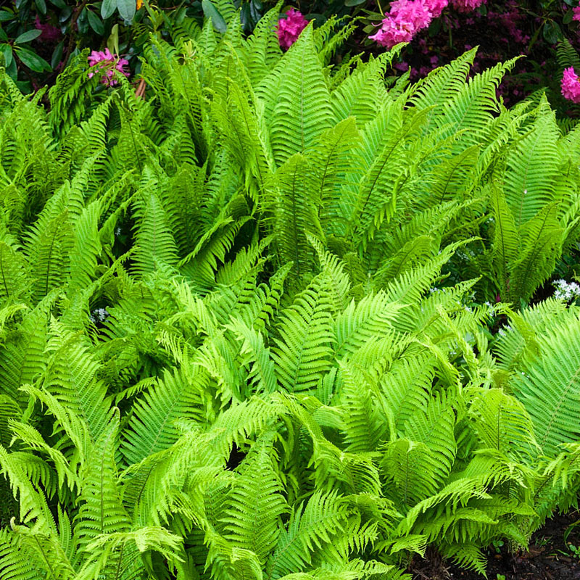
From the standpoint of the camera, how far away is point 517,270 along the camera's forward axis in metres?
2.81

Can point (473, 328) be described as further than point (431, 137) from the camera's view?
No

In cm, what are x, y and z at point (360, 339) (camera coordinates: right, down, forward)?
(23, 16, 220)

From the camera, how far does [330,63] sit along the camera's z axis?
4254mm

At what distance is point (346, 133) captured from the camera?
237 centimetres

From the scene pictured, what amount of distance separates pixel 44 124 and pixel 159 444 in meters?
2.06

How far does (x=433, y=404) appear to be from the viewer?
197cm

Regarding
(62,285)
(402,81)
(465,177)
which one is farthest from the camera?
(402,81)

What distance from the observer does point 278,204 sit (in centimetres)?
257

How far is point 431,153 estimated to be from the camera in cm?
278

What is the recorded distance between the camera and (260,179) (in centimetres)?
270

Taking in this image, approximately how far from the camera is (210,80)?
10.4 feet

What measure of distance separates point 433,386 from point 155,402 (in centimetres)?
87

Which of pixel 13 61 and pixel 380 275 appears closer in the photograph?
pixel 380 275

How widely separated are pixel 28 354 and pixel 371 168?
1.38m

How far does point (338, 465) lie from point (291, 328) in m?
0.49

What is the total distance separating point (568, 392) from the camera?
2.07 meters

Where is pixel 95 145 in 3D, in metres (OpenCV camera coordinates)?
(-0.89, -0.66, 3.15)

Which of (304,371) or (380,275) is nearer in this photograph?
(304,371)

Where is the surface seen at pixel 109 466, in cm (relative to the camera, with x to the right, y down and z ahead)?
(-43, 42, 166)

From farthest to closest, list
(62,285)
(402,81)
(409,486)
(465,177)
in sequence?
(402,81) > (465,177) > (62,285) > (409,486)

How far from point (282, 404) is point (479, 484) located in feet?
1.84

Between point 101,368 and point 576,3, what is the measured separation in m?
3.53
